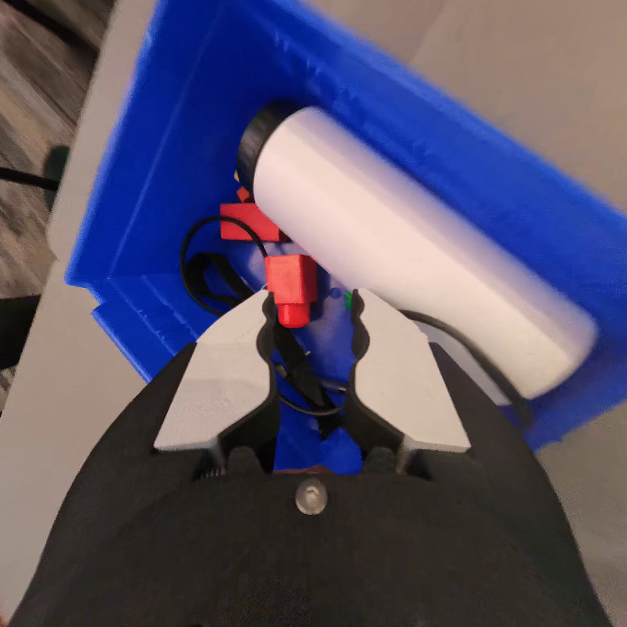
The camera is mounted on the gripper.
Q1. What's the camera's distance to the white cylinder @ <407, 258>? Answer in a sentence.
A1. I'd say 12.6 centimeters.

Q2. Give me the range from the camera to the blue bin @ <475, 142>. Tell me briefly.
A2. Close to 9.6 centimeters.

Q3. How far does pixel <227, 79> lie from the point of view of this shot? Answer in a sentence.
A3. The depth is 16.8 centimeters.

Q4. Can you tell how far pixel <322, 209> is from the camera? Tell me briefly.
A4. Roughly 14.0 centimeters from the viewpoint.

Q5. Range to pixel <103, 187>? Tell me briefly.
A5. About 16.5 centimeters from the camera.

